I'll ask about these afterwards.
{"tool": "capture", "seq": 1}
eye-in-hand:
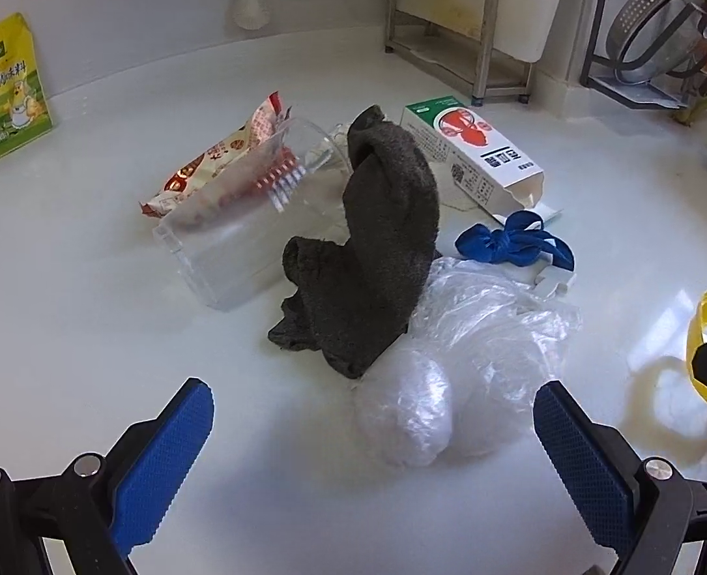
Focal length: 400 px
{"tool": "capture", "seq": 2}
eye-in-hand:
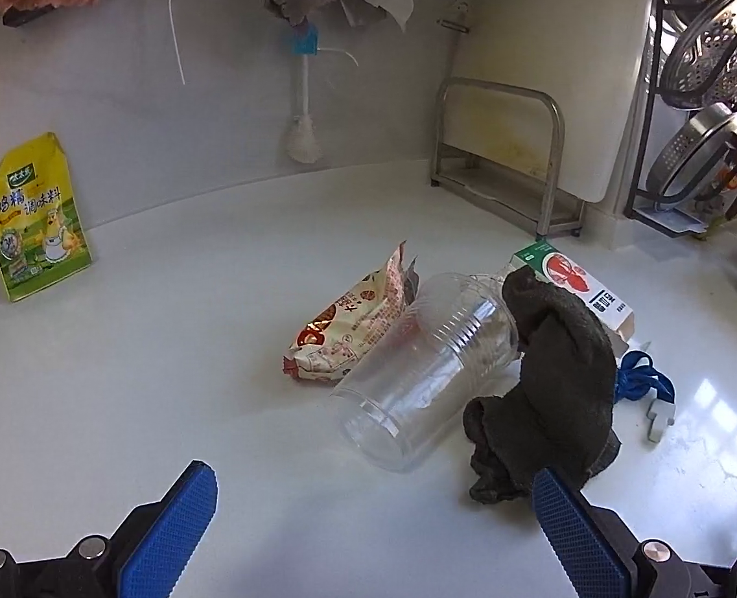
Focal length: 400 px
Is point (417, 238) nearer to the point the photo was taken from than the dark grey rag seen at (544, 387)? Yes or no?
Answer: No
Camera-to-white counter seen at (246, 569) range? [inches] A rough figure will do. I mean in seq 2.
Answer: 6 inches
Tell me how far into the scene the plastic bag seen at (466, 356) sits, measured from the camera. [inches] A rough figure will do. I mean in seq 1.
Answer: 5 inches
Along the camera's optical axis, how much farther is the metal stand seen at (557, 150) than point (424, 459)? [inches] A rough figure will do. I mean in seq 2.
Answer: 7 inches
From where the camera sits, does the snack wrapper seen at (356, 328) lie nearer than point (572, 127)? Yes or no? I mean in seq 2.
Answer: Yes
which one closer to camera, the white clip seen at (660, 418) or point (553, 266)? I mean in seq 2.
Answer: The white clip seen at (660, 418)
